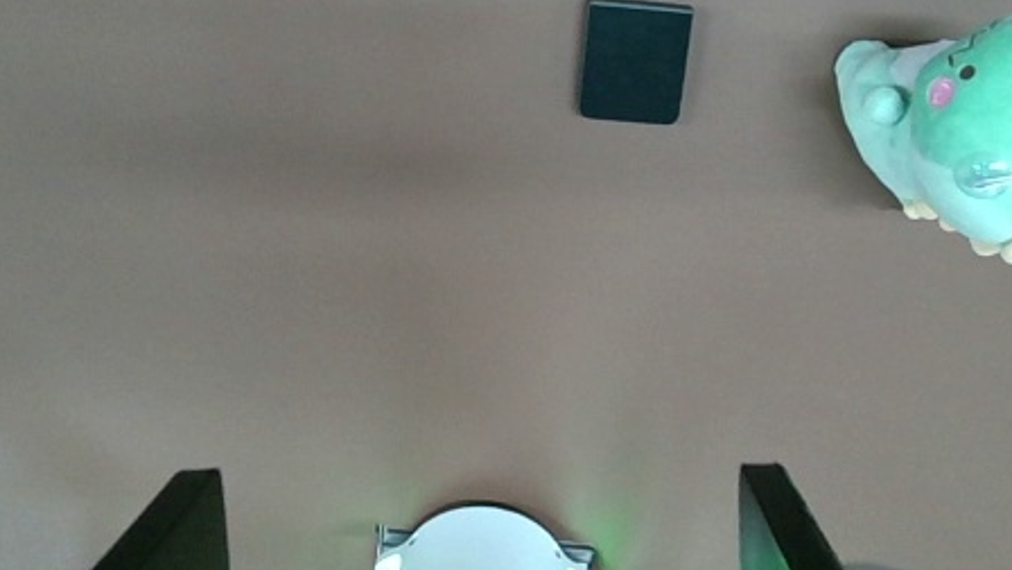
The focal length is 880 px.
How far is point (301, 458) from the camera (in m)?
0.737
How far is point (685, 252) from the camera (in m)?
0.663
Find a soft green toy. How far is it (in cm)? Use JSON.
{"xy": [990, 132], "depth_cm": 45.2}
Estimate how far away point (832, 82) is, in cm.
61.6
